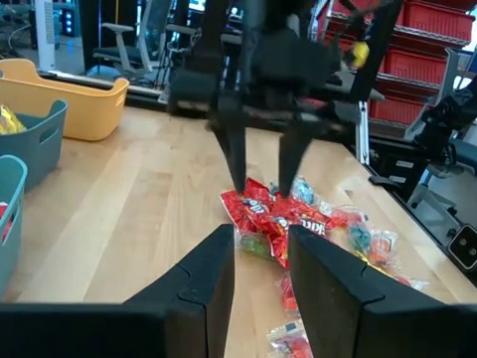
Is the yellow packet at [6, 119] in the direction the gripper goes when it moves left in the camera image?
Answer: yes
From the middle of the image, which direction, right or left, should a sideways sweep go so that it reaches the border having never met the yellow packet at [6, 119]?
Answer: right
